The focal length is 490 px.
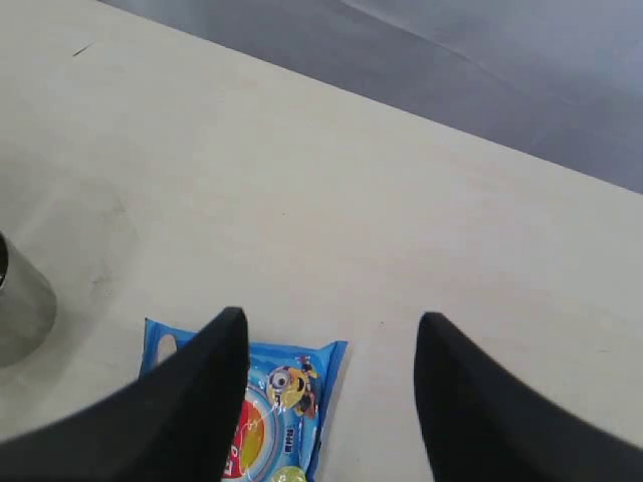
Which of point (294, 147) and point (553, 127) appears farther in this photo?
point (553, 127)

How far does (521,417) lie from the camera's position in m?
0.07

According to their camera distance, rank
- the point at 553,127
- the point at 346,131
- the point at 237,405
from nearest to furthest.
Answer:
1. the point at 237,405
2. the point at 346,131
3. the point at 553,127

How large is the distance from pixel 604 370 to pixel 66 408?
0.37 meters

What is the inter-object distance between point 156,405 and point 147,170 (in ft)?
1.18

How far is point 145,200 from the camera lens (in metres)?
0.39

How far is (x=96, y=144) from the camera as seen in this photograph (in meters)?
0.41

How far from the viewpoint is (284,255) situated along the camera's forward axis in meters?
0.38

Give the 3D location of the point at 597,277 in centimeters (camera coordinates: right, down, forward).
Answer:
(23.2, 4.8, 41.9)

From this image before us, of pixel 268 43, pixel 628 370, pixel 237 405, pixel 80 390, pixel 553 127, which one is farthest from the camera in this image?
pixel 268 43

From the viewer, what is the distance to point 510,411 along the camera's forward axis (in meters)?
0.07

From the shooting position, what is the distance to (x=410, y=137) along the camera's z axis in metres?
0.47

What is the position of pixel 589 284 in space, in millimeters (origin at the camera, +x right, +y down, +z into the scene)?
(222, 53, 413)

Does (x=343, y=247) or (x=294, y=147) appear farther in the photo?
(x=294, y=147)

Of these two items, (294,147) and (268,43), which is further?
(268,43)

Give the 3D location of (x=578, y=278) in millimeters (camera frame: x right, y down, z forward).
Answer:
(214, 49, 415)

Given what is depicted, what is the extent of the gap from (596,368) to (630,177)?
1.655 feet

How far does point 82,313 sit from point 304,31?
24.44 inches

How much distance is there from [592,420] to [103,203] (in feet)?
1.28

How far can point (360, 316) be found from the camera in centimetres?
36.4

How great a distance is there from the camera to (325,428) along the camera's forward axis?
31.9cm

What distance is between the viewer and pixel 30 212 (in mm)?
369

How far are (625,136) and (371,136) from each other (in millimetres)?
462
